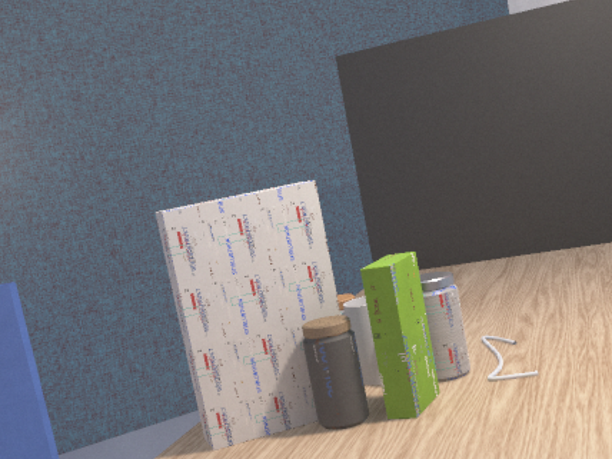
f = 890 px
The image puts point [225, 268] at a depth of 106.5cm.
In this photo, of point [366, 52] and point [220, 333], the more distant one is point [366, 52].
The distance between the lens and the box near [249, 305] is 107.5cm.
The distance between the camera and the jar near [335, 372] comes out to 104.3cm.
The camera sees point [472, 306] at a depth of 163.8cm.
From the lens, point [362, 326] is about 122.2cm away.
